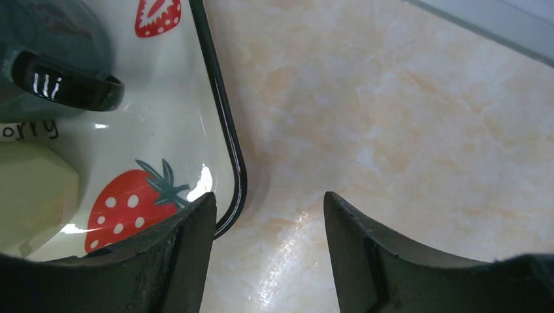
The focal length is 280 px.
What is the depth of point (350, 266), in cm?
9.8
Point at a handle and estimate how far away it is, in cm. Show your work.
Pixel: (85, 92)
Endpoints: (60, 104), (70, 69)
Apparent span = √((70 - 60)² + (104 - 69)²) = 36 px
True span ≈ 1.6 cm
Depth = focal length · true span / apparent span = 280 · 1.6 / 36 = 12.4 cm
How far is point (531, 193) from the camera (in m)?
0.199
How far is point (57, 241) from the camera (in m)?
0.207
